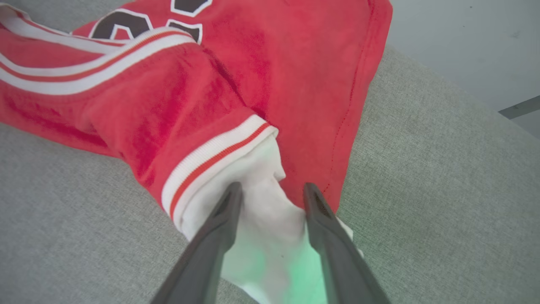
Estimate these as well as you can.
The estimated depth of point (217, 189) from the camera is 10.3 centimetres.
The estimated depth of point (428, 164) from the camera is 16.0 centimetres.
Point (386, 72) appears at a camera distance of 17.6 centimetres.
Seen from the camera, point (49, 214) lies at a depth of 13.4 centimetres.
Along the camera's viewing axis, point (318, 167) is 14.7 centimetres out.
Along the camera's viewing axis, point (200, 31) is 15.8 centimetres out.
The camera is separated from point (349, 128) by 15.9 centimetres.
